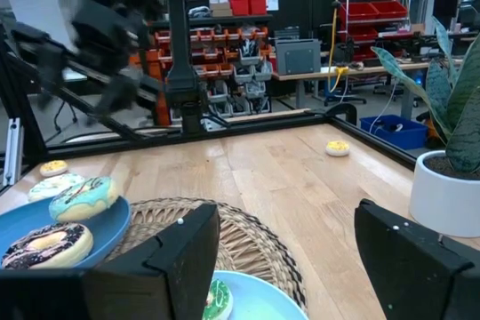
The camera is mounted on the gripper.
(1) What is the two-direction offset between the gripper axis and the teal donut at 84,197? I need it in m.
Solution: 0.23 to the left, 0.11 down
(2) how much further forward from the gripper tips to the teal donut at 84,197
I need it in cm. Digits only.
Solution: 22
